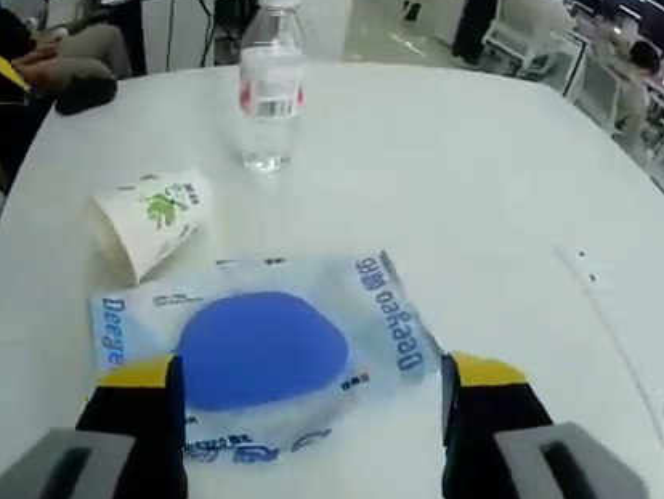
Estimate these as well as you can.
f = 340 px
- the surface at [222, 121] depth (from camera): 36.6 centimeters
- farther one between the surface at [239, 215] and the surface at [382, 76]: the surface at [382, 76]
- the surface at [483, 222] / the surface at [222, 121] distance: 31.6 centimeters
